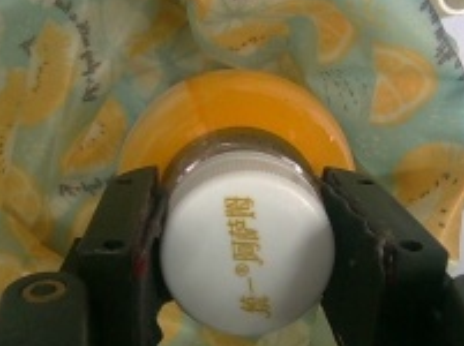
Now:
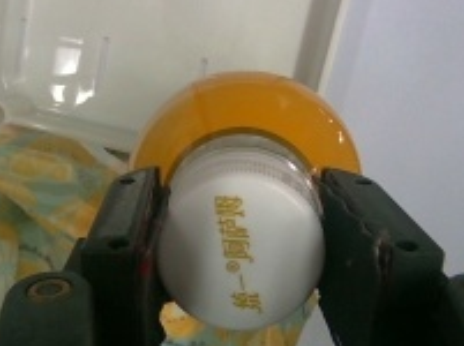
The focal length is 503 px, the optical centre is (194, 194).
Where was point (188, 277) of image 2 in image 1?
moved
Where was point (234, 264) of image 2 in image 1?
moved
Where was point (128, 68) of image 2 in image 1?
out of view
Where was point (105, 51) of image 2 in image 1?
out of view
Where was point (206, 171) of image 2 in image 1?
moved
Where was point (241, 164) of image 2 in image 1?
moved
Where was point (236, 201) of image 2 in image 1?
moved
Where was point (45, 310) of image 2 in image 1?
on the gripper
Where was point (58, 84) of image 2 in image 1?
out of view
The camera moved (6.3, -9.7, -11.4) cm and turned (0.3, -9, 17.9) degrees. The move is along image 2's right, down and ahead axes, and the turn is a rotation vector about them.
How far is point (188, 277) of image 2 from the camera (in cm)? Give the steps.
Match in image 1: it moved, so can't triangulate
Estimated depth ≈ 9.5 cm
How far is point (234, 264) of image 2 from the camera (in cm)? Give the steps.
Match in image 1: it moved, so can't triangulate
Estimated depth ≈ 9.3 cm
